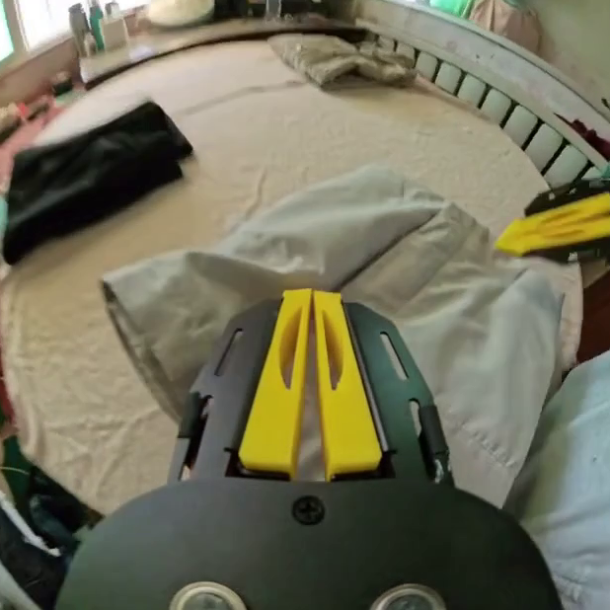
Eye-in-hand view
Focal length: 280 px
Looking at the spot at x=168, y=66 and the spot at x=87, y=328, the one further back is the spot at x=168, y=66.
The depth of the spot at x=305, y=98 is 540 millimeters.
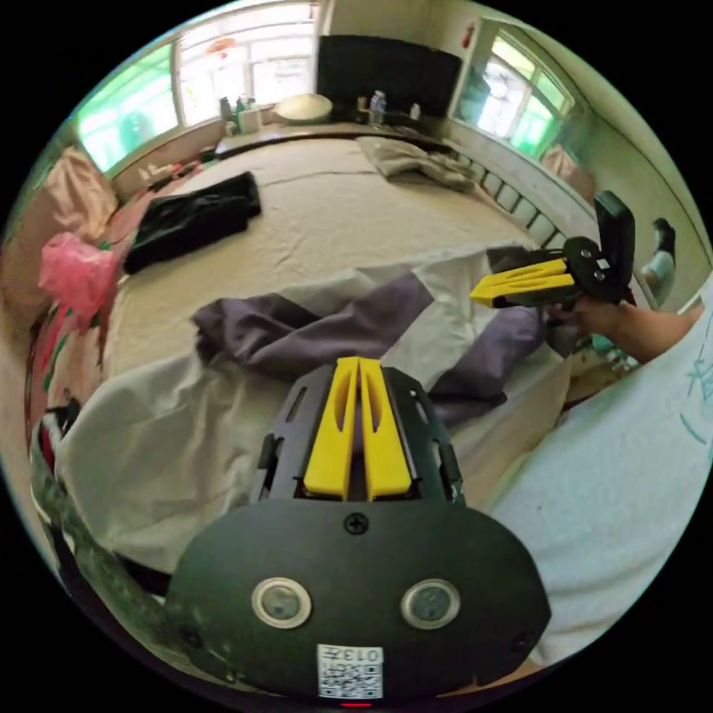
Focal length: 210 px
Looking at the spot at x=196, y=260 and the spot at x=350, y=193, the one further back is the spot at x=350, y=193.
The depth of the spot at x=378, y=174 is 510 millimeters.
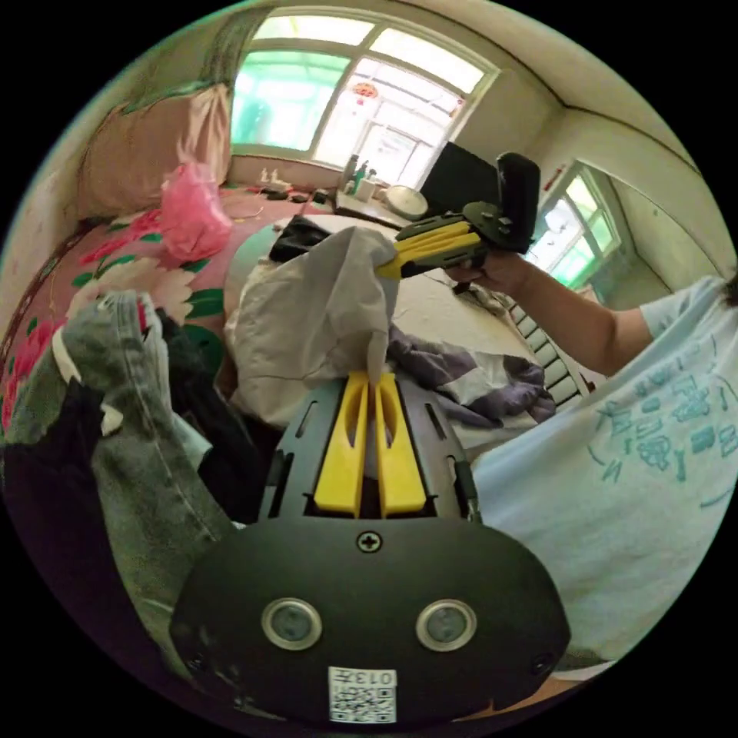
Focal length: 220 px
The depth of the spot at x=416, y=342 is 484 millimeters.
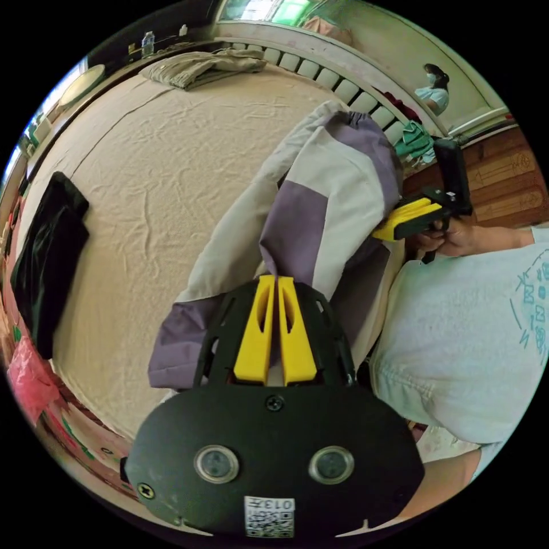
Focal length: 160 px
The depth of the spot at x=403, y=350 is 226 millimeters.
